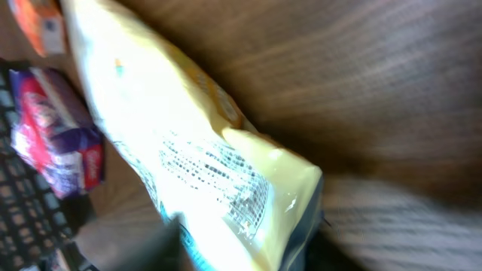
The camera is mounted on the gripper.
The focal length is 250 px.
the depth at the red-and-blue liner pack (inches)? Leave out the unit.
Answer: 9.9
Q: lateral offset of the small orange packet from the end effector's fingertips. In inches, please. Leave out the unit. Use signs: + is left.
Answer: 7.6
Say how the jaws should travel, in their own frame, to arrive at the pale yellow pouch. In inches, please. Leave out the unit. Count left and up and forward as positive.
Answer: 0.3, 0.6, 0.4
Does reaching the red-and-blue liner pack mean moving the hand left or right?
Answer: left
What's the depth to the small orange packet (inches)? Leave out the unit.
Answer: 9.1
